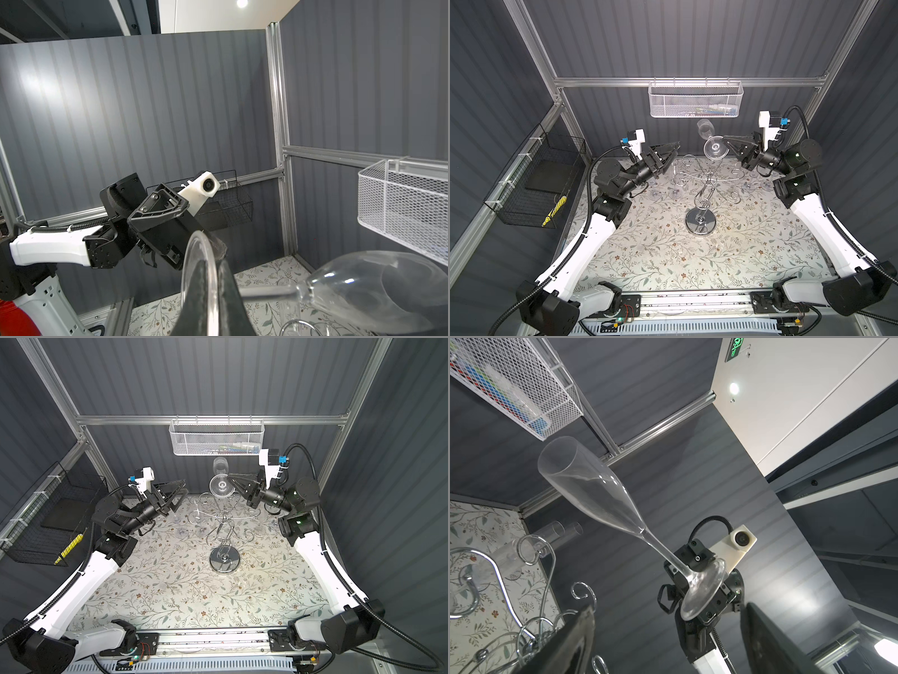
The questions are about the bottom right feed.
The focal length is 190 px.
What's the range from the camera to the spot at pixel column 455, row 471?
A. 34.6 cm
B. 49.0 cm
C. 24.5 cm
B
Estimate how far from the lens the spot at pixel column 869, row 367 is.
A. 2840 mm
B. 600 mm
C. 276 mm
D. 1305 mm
D
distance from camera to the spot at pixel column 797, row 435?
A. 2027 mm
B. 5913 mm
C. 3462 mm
A
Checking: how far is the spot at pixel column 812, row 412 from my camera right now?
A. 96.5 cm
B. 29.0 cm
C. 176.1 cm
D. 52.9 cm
C
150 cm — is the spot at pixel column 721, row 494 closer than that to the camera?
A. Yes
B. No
A
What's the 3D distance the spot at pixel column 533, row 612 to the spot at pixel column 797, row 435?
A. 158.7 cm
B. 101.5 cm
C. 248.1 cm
C
